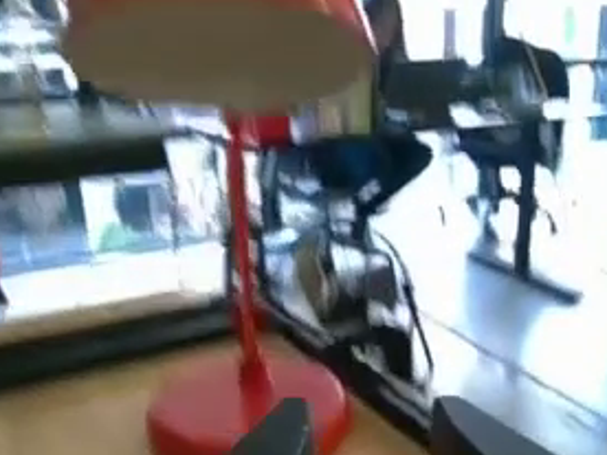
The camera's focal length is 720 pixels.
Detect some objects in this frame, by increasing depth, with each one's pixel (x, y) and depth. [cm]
laptop: [421, 93], 280.9 cm
black office chair: [537, 143], 328.5 cm
standing desk: [515, 260], 338.2 cm

